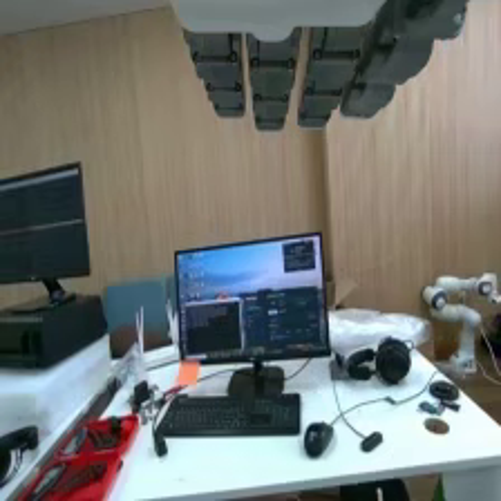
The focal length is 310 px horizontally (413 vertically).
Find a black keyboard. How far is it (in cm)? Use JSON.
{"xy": [186, 417], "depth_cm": 97.0}
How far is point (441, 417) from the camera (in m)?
0.843
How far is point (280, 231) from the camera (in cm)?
279.1
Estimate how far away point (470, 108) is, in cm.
255.4
